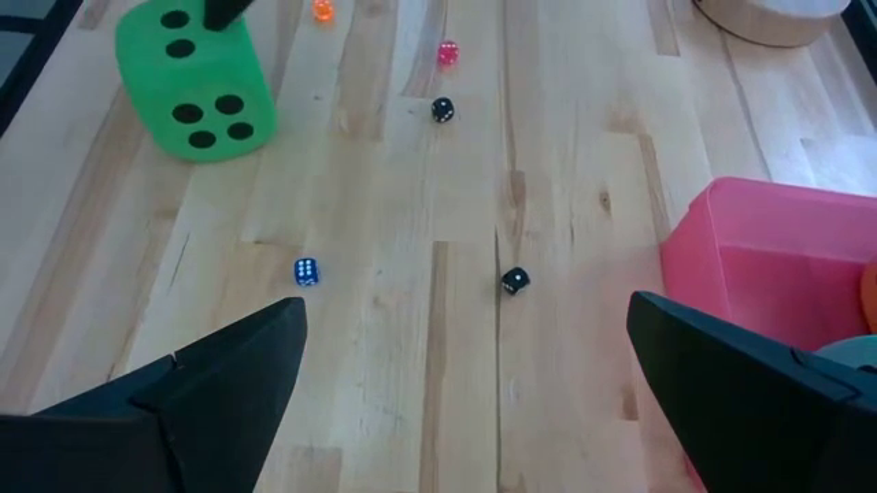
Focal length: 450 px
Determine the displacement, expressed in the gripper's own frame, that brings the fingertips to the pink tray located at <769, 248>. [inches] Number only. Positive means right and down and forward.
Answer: [9.2, 2.4, 8.1]
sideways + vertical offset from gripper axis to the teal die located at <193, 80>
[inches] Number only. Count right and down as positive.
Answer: [-6.1, -2.1]
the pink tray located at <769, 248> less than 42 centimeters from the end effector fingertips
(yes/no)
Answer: yes
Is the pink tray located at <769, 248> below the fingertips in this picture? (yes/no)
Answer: no
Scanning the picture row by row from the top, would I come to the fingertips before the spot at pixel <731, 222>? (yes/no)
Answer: no
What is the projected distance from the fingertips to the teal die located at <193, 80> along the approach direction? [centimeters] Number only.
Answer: 18.5
